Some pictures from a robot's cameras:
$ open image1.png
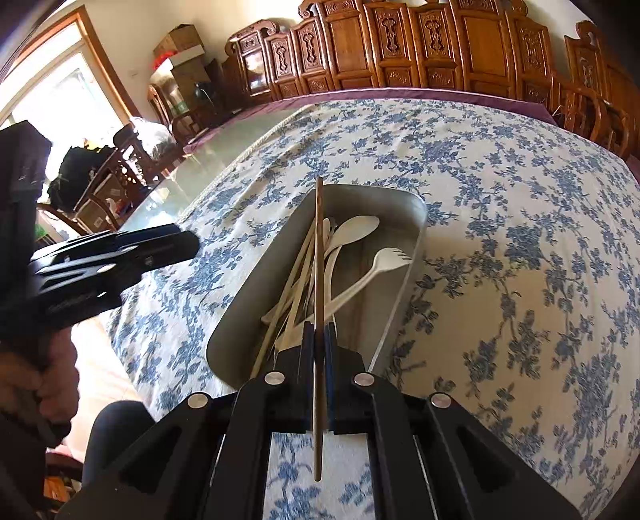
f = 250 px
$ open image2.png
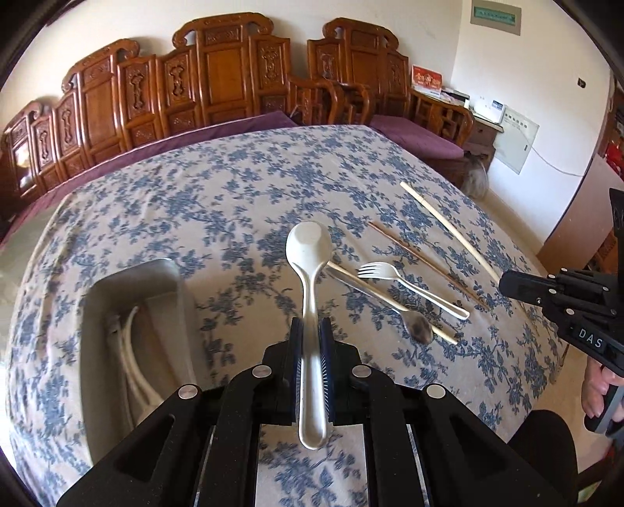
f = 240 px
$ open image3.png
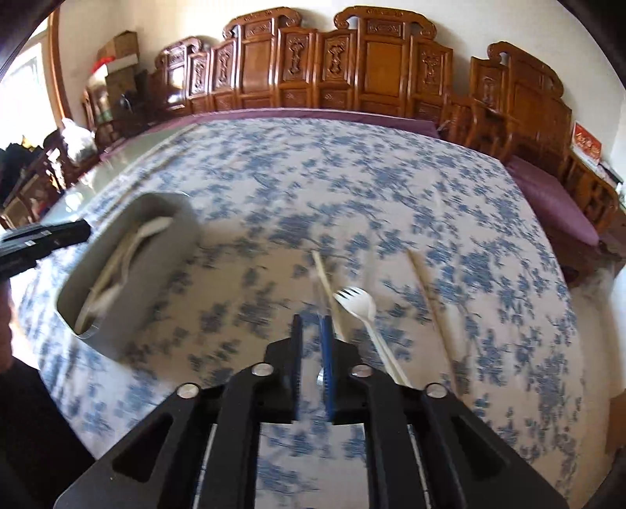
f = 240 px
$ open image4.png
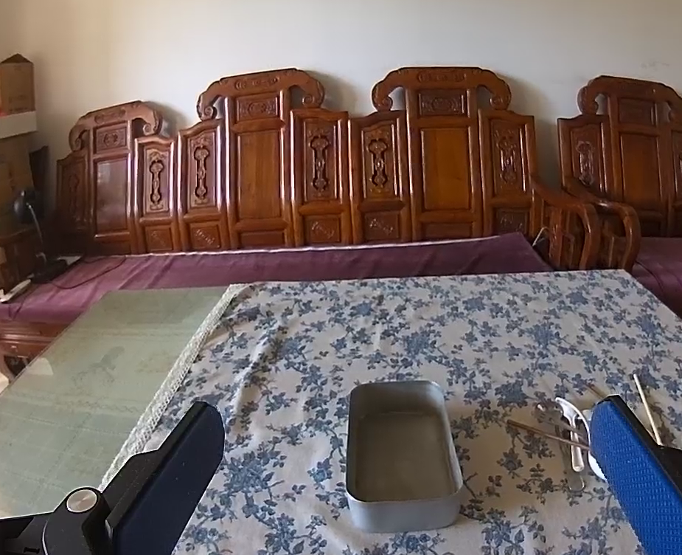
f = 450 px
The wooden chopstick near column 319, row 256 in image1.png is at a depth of 0.15 m.
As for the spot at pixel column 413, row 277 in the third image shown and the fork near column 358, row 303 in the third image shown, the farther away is the spot at pixel column 413, row 277 in the third image shown.
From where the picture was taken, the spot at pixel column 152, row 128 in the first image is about 1.34 m away.
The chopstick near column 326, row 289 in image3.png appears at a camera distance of 0.23 m.
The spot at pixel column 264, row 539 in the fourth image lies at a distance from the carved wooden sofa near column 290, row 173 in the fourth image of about 1.43 m.
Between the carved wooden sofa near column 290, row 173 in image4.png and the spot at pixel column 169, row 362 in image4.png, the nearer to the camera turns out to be the spot at pixel column 169, row 362 in image4.png.
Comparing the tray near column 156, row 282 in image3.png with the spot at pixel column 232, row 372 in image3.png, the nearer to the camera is the spot at pixel column 232, row 372 in image3.png.
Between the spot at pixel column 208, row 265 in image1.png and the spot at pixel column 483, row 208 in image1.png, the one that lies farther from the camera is the spot at pixel column 208, row 265 in image1.png.
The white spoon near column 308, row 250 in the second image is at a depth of 0.14 m.
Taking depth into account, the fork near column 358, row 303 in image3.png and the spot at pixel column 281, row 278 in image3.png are 0.08 m apart.
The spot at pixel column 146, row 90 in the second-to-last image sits 1.23 m from the camera.
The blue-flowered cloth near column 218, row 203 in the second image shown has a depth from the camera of 0.35 m.
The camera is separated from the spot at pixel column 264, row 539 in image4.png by 0.43 m.
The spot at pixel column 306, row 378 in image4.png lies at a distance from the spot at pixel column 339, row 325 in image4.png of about 0.18 m.
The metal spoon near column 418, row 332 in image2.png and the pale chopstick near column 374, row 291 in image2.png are 0.07 m apart.
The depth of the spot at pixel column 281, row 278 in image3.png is 0.24 m.
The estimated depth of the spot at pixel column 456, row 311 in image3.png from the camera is 0.21 m.
